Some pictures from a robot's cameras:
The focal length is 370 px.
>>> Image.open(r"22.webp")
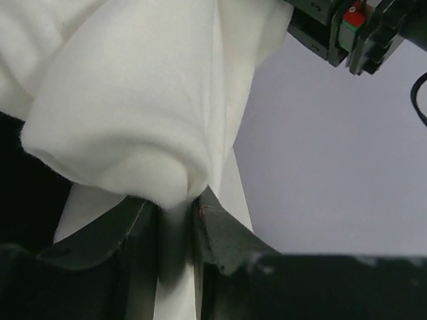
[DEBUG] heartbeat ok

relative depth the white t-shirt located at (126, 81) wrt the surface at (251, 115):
-0.39 m.
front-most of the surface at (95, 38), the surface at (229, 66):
The surface at (95, 38).
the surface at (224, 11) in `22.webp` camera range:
0.19 m.
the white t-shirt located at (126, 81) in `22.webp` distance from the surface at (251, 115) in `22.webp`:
0.40 m.
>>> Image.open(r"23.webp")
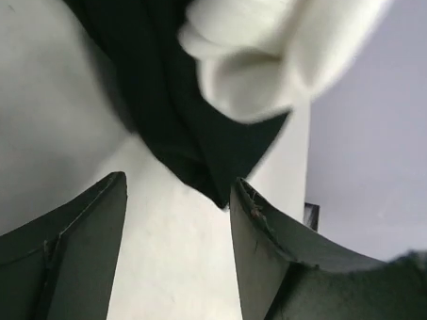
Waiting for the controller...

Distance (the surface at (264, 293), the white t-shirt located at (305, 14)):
0.08 m.
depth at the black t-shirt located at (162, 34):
0.12 m.
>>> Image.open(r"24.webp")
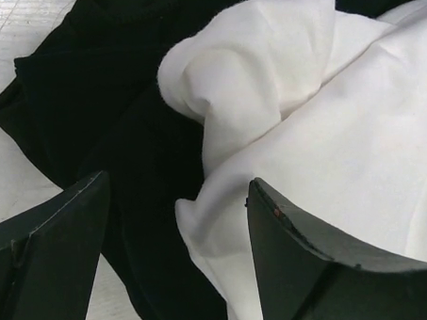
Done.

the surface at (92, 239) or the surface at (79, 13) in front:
The surface at (92, 239).
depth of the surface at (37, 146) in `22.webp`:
0.12 m.
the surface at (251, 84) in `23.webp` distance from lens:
0.13 m.
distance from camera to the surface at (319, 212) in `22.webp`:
0.56 m.
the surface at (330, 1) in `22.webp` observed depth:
0.15 m.
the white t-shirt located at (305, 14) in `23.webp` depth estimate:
0.11 m.
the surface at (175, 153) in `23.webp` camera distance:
0.17 m.
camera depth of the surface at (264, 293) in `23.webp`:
0.08 m.
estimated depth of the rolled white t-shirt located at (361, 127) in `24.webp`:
0.18 m.
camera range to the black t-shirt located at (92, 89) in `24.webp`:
0.17 m.
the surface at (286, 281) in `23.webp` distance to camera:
0.06 m.
